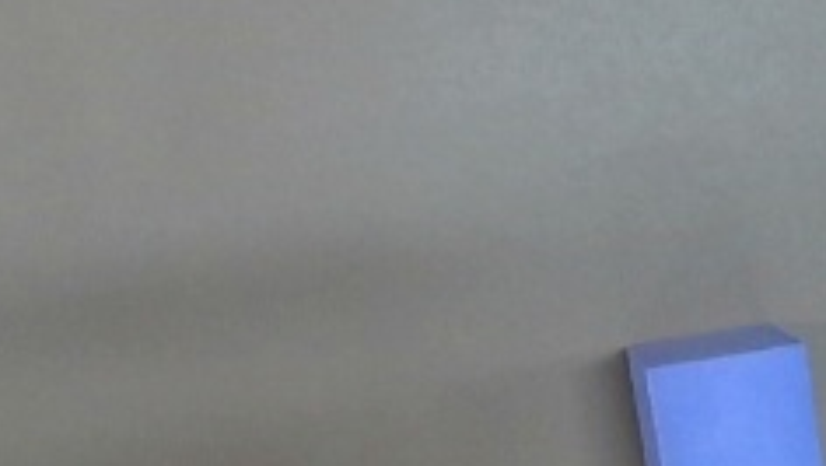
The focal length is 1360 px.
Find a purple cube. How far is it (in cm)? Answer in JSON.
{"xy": [726, 401], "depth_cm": 50.4}
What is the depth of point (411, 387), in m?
0.570
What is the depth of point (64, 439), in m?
0.581
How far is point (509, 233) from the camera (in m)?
0.561
